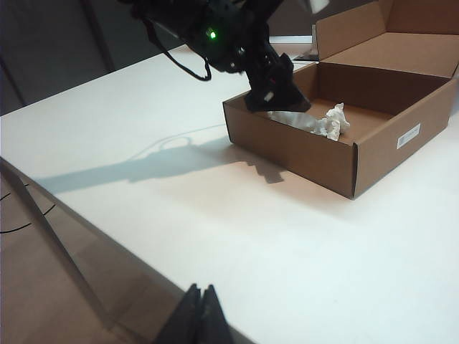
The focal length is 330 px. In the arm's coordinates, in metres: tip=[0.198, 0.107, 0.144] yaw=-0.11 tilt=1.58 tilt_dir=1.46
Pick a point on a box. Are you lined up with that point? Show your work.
Box: at (389, 72)
Spot straight below the gripper: below the image
Gap right in the image ≈ 0.197 m
Gap up in the image ≈ 0.374 m
Image right, in the arm's axes = (cos(yaw), sin(yaw)) = (cos(-0.11), sin(-0.11)) = (0.994, -0.110)
Image up, in the arm's axes = (-sin(yaw), cos(yaw)) = (0.110, 0.994)
Move = gap right × image right + gap up × image up = 0.197 × (0.994, -0.110) + 0.374 × (0.110, 0.994) = (0.237, 0.350) m
New position = tip + move = (0.198, 0.107) + (0.237, 0.350) = (0.435, 0.457) m
Distance to move = √(0.237² + 0.350²) = 0.423 m
Lined up (within 0.02 m)? 0.423 ≥ 0.02, so no
